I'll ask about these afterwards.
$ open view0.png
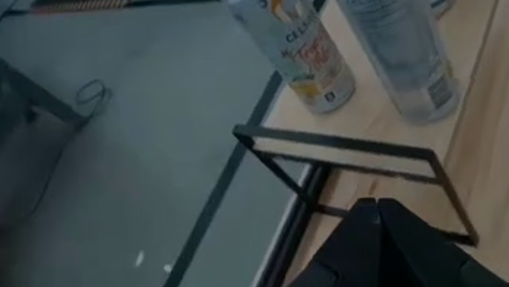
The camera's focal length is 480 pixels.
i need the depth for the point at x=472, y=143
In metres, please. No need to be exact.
0.5 m
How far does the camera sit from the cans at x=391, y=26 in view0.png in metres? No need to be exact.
0.3 m
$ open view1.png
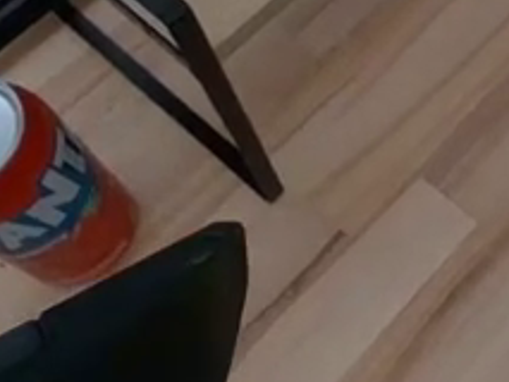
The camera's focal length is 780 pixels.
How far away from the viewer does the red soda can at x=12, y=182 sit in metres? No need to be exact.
0.3 m
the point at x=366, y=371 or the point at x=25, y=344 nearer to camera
the point at x=25, y=344
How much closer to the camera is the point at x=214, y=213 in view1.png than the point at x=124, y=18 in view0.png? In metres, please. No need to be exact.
2.8 m
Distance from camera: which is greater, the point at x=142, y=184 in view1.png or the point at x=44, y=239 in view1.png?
the point at x=142, y=184 in view1.png
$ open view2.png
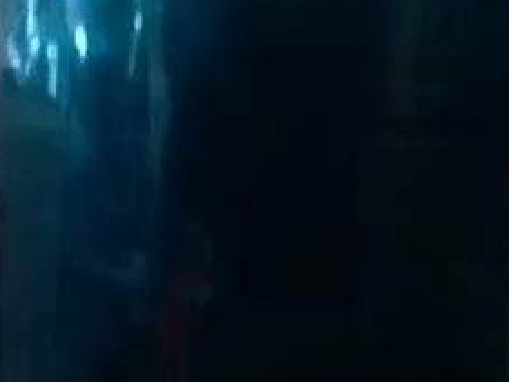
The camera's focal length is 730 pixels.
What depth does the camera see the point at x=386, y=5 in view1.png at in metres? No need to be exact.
0.5 m
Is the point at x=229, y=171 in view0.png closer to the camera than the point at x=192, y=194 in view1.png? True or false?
false
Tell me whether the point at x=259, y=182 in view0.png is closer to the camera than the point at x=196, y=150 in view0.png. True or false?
true
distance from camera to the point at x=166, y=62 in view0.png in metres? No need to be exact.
2.7 m
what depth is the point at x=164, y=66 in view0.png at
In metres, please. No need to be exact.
2.6 m
